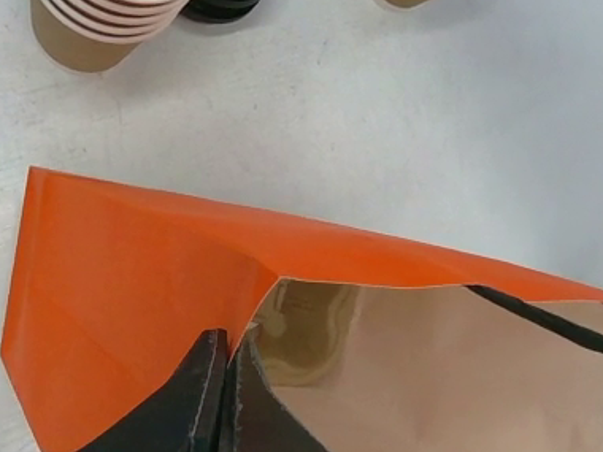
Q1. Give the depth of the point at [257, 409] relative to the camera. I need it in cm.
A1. about 9.3 cm

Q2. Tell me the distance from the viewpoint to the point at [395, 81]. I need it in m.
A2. about 0.546 m

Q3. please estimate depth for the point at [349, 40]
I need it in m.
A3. about 0.528 m

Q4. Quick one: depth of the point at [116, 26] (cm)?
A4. about 32.1 cm

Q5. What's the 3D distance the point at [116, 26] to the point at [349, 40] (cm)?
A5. about 25.1 cm

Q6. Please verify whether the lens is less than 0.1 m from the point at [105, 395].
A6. no

